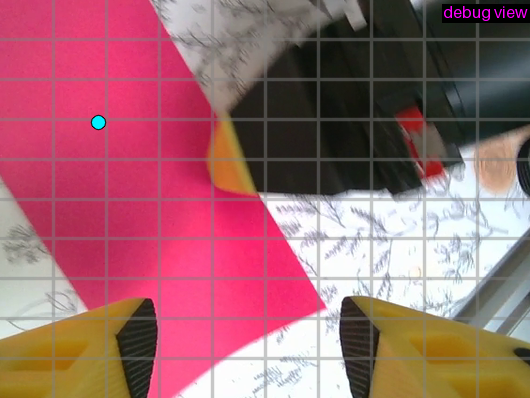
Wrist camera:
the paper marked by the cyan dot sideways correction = 6.9cm left
